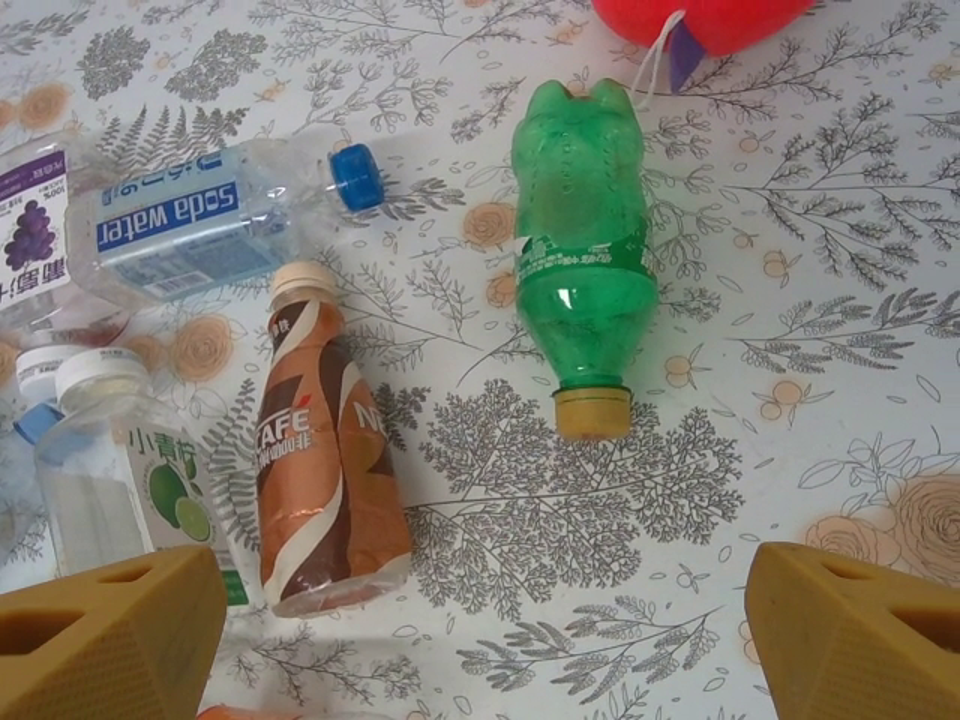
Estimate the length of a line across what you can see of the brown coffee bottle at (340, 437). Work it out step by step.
Physical size ≈ 5.3 cm
Edges: (257, 441), (386, 435)
Apparent size = √((386 − 257)² + (441 − 435)²) = 129 px
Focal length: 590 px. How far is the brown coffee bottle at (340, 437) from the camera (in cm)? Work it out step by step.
Depth = focal length × physical size ÷ apparent size = 590 × 5.3 ÷ 129 = 24.2 cm
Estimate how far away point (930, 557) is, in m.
0.23
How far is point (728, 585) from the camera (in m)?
0.24
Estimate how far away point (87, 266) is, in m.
0.29
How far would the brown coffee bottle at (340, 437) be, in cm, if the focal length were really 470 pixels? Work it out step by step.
Depth = focal length × physical size ÷ apparent size = 470 × 5.3 ÷ 129 = 19.3 cm
